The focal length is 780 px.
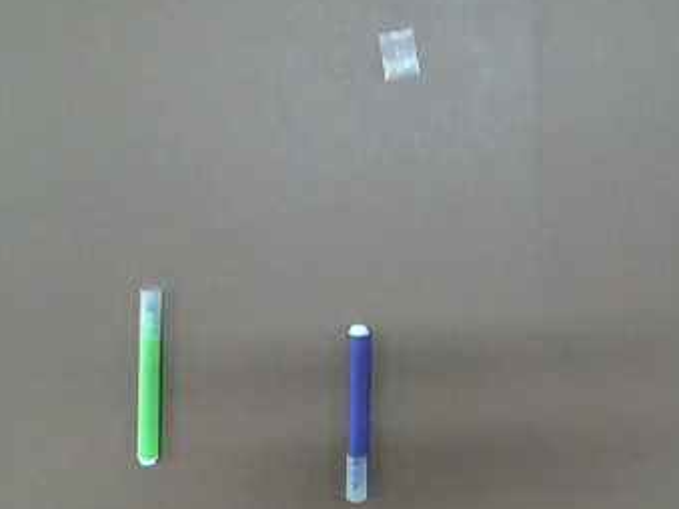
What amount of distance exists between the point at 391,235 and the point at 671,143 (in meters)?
0.212

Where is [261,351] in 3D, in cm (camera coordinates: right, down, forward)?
(-5.8, 7.3, 57.9)

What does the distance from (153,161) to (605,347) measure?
361 millimetres

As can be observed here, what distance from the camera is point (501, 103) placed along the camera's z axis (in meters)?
0.559

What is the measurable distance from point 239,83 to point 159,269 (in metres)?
0.147

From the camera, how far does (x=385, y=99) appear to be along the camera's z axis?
0.564m

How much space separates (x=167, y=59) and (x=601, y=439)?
0.428 metres

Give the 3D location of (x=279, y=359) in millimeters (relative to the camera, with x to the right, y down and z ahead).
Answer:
(-44, 79, 579)

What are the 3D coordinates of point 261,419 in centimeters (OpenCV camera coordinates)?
(-5.9, 12.6, 58.6)

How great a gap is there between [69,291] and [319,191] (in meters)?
0.202

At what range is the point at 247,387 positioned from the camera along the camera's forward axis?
1.916ft

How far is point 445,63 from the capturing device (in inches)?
22.05

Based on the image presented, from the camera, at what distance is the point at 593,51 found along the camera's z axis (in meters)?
0.552

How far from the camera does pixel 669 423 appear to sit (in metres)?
0.566

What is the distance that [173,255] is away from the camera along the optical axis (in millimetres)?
583

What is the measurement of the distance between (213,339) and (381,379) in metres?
0.129

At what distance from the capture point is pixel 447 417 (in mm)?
575

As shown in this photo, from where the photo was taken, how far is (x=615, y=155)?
55.5 centimetres
